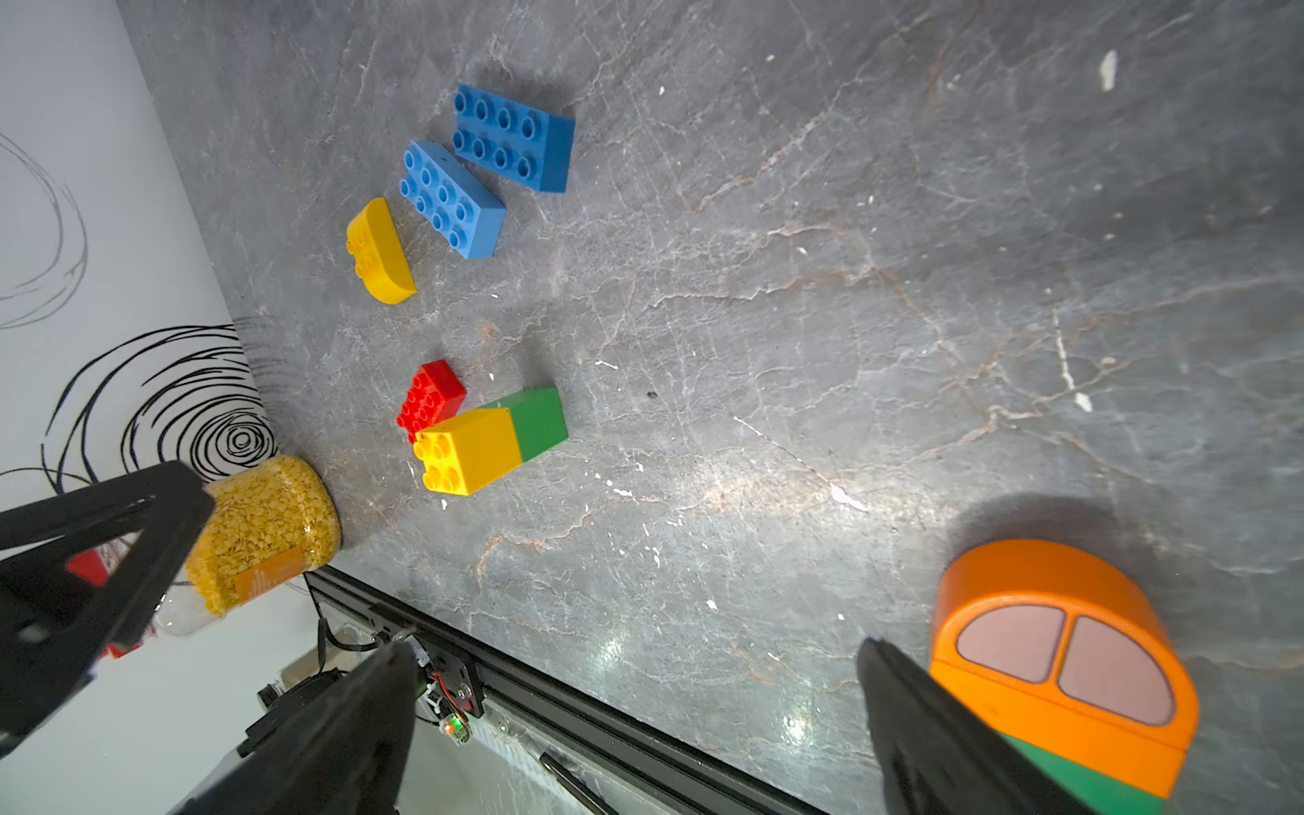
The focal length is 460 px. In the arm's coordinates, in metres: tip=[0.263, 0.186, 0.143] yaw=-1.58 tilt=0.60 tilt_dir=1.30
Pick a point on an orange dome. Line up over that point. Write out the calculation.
Orange dome: pixel (1059, 634)
Going straight down, the gripper lands at: (811, 445)
Gap right in the image ≈ 0.087 m
Gap up in the image ≈ -0.029 m
Image right, in the arm's axes = (cos(yaw), sin(yaw)) = (cos(-1.58), sin(-1.58)) = (-0.009, -1.000)
Image up, in the arm's axes = (-sin(yaw), cos(yaw)) = (1.000, -0.009)
Move = gap right × image right + gap up × image up = 0.087 × (-0.009, -1.000) + (-0.029) × (1.000, -0.009) = (-0.030, -0.087) m
Goal = tip + move = (0.263, 0.186) + (-0.030, -0.087) = (0.233, 0.099) m
Distance to move = √((-0.030)² + (-0.087)²) = 0.092 m
Lined up already (within 0.02 m)? 0.092 ≥ 0.02, so no
